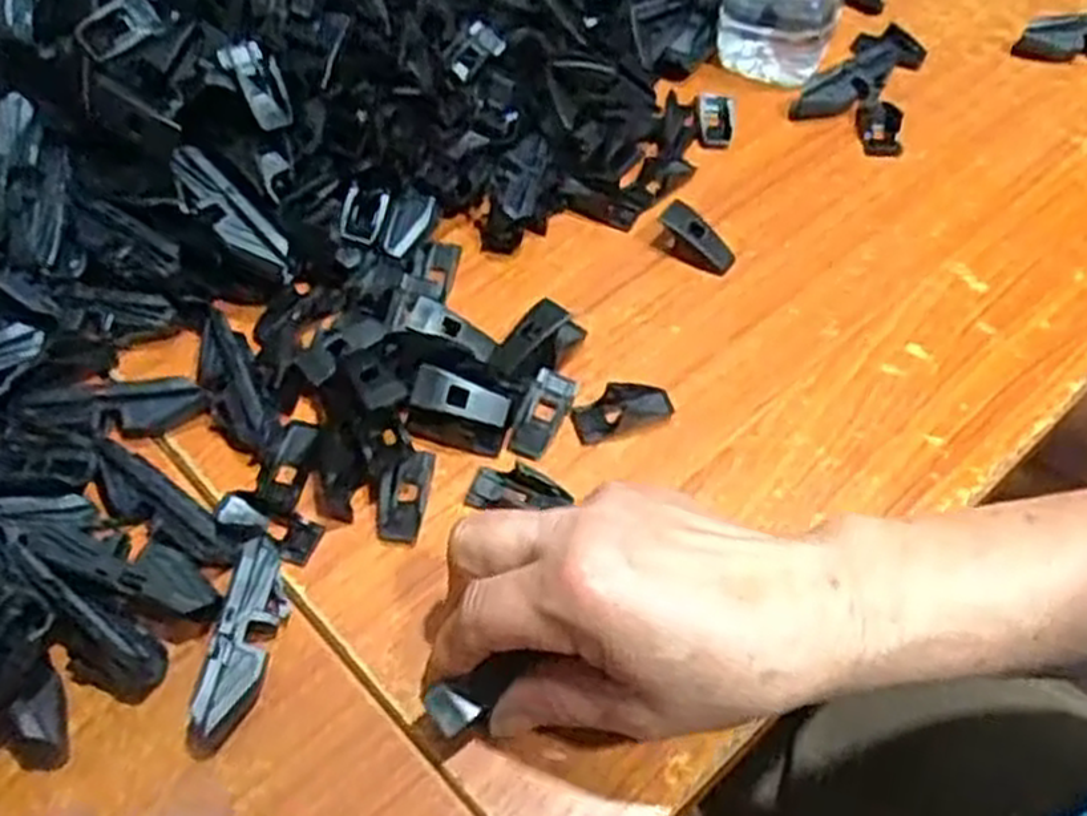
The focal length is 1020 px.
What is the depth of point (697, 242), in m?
0.482
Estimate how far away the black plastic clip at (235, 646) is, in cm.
36.7
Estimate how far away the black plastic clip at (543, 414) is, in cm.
43.1
